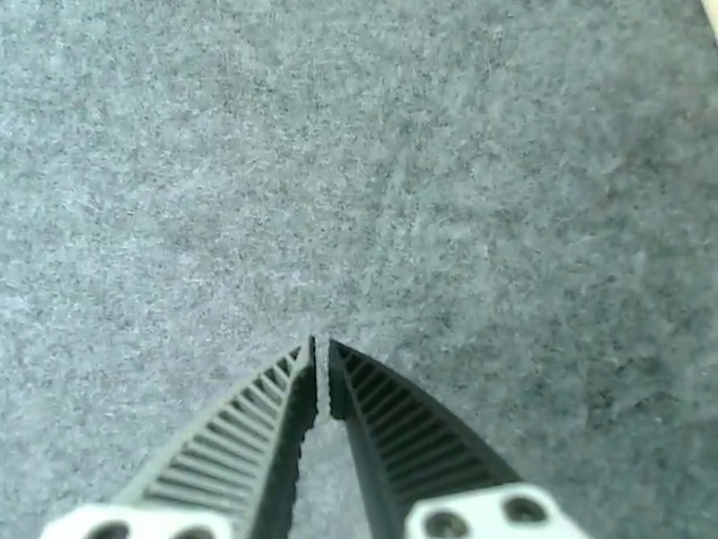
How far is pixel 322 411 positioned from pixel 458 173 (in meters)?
0.090

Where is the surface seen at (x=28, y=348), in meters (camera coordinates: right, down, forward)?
(-0.115, 0.027, 0.178)

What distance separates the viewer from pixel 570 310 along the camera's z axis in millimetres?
159

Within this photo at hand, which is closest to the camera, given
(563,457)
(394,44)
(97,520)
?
(97,520)

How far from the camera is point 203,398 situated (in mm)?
168

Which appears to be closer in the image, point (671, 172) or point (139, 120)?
point (671, 172)

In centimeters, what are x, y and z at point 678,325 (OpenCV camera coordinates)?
(9.8, 1.6, 15.5)

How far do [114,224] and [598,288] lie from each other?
164 millimetres

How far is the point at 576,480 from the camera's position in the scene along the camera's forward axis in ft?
0.501

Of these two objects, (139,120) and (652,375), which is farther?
(139,120)

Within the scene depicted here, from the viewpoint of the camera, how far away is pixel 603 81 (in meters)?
0.167

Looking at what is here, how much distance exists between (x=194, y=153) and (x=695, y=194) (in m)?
0.166

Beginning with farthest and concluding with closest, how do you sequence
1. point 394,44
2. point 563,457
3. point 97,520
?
point 394,44 > point 563,457 > point 97,520

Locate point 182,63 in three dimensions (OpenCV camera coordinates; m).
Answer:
(-0.063, -0.075, 0.185)

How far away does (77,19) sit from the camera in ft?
0.630

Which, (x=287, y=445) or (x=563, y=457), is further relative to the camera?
(x=563, y=457)

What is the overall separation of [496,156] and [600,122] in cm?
3.5

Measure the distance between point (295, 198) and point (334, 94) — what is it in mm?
39

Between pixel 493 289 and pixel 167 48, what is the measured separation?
0.474ft

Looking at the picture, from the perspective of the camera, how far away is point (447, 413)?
0.101 meters

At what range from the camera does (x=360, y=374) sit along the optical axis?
0.119 m

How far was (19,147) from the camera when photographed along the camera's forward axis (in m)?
0.188

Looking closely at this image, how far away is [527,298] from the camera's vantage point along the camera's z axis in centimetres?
16.1
